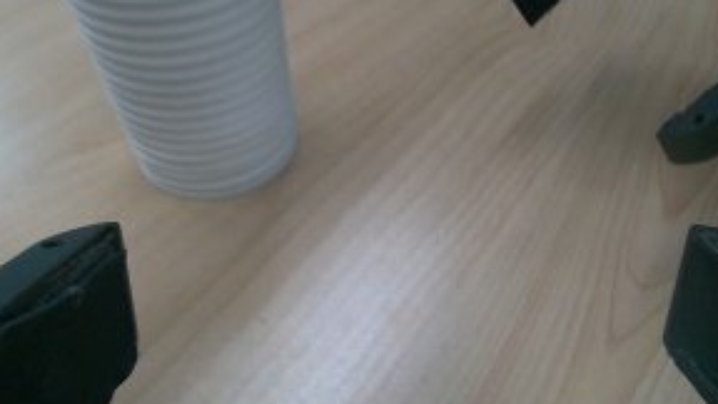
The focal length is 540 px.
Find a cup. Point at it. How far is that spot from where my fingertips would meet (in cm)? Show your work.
Where the fingertips would meet: at (414, 259), depth ≈ 11.2 cm
Cup: at (178, 8), depth ≈ 16.4 cm
Forward = object depth - fingertip depth = 16.4 - 11.2 = 5.2 cm
Right of the fingertips ≈ -6.7 cm
Down from the fingertips ≈ -7.5 cm
Total distance = √(forward² + right² + down²) = √(5.2² + (-6.7)² + (-7.5)²) = 11.3 cm
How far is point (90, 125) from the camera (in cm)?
25.6
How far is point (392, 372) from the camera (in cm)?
17.9
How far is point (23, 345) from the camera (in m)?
0.06
